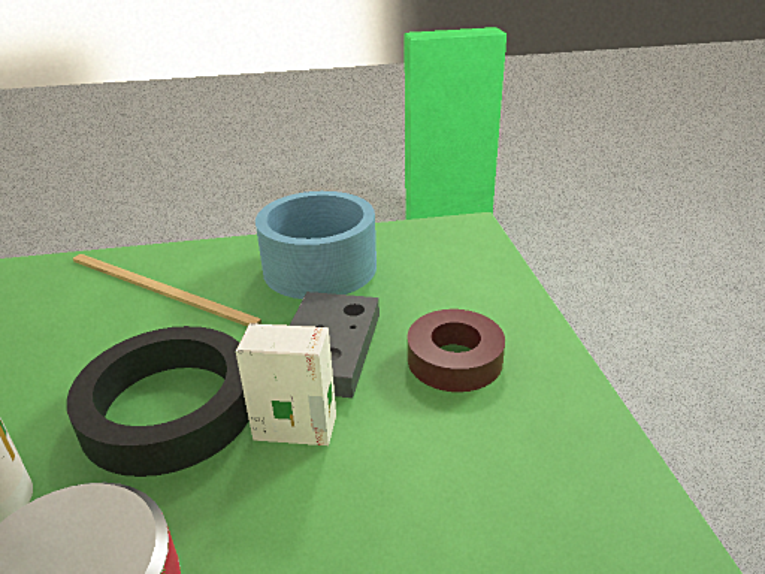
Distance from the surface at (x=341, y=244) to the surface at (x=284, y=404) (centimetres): 15.4 cm
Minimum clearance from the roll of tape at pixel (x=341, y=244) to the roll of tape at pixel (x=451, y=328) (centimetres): 7.8 cm
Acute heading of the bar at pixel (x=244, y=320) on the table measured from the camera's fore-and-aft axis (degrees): 58 deg
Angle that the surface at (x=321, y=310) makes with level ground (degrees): 0 deg
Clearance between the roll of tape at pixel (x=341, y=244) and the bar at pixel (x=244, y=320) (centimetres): 3.7 cm
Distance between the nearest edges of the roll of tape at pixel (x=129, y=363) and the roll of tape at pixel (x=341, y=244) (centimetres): 8.1 cm
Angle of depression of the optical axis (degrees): 33 deg
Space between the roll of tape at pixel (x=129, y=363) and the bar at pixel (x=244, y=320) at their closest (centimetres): 3.6 cm
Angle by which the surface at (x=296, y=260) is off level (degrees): 90 deg
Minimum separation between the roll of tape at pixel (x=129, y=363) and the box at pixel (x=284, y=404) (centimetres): 0.7 cm
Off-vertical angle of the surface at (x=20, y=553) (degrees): 90 deg
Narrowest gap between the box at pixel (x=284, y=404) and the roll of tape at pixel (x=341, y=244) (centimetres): 12.0 cm
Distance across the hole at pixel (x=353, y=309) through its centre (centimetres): 1.5 cm
